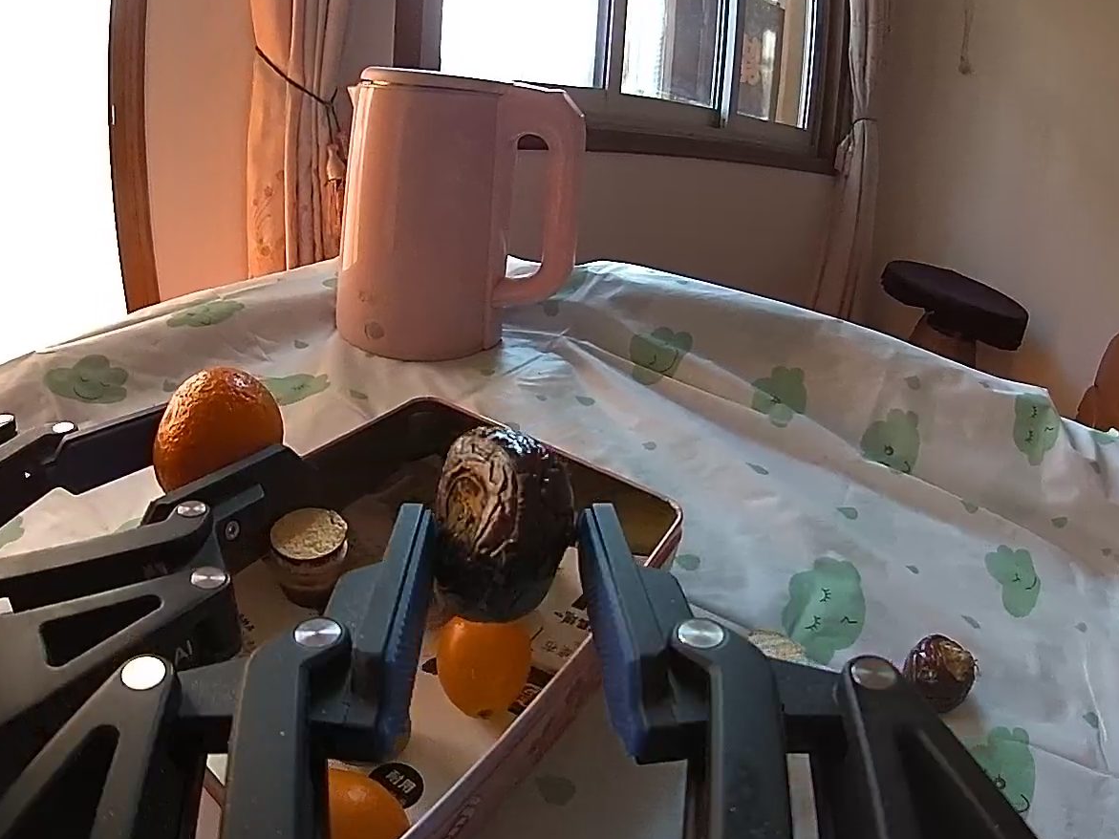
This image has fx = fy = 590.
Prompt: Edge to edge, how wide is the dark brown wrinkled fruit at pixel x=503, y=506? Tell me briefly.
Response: It measures about 27 mm.

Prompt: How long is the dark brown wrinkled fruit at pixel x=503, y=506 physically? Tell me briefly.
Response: Probably 39 mm.

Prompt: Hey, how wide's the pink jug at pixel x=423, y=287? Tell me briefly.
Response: Close to 176 mm.

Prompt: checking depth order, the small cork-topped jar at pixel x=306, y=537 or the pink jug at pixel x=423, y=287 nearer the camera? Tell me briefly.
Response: Pretty sure it's the small cork-topped jar.

